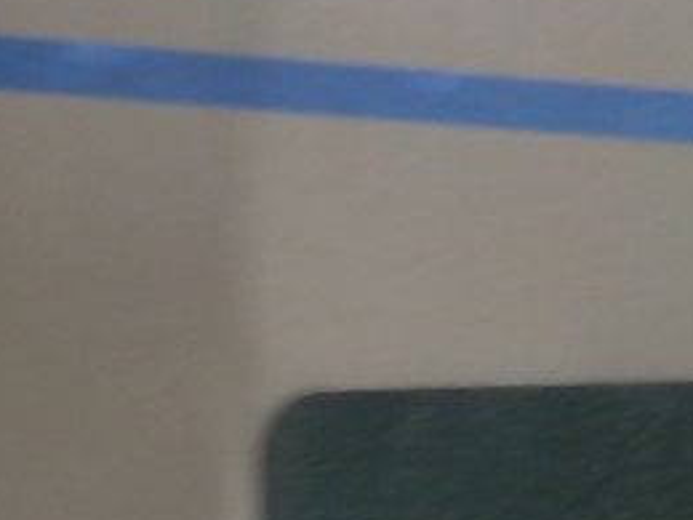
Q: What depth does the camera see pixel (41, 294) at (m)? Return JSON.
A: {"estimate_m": 0.219}
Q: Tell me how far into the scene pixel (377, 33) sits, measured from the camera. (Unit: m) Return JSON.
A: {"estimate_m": 0.235}
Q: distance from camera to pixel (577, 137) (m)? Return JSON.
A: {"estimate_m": 0.245}
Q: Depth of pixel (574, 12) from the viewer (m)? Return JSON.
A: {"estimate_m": 0.245}
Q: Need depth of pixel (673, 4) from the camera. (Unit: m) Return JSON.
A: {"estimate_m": 0.250}
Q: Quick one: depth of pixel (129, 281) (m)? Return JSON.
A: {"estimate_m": 0.223}
